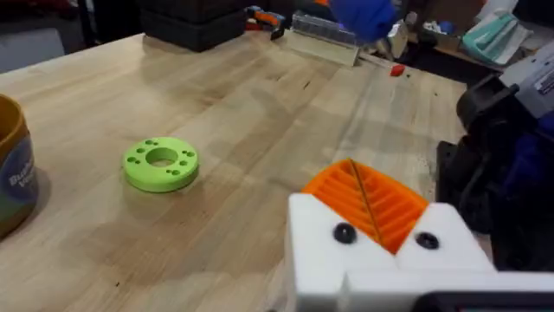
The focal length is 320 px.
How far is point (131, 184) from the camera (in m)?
0.37
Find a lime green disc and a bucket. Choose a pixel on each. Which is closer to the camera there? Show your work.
Lime green disc: pixel (160, 159), depth ≈ 41.1 cm
Bucket: pixel (18, 177), depth ≈ 28.1 cm
Comparison: 28.1 < 41.1
Answer: bucket
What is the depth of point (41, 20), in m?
1.35
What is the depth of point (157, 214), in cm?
34.6
